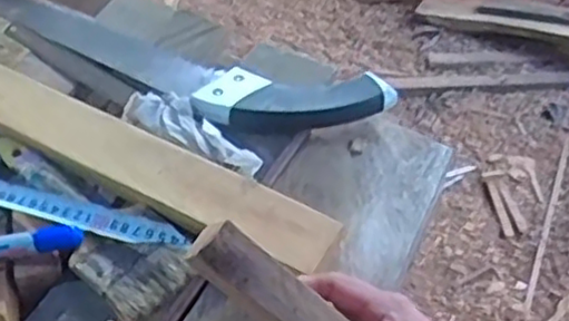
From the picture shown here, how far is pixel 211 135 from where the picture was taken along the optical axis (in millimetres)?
586

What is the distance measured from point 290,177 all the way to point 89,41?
0.23 metres

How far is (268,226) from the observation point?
1.726ft

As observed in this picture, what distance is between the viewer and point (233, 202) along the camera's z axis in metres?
0.54

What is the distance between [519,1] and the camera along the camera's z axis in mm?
1806

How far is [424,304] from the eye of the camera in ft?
4.36

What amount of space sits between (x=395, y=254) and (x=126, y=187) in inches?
8.17

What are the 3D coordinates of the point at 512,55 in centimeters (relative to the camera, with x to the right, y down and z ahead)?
(50.9, -23.4, 170.0)

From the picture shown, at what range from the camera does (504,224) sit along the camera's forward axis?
143.5cm

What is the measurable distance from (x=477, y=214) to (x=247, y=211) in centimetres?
99.8

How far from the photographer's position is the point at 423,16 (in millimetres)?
1766

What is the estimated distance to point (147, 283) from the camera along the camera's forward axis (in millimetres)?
509

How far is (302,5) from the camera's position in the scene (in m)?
1.89

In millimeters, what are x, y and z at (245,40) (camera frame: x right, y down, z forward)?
(-92, -280, 1772)

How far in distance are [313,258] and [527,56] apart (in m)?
1.33

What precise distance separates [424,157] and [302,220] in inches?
5.84

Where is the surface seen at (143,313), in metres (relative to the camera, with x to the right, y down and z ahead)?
(-0.096, 0.103, 0.500)

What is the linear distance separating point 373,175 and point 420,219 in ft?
0.17
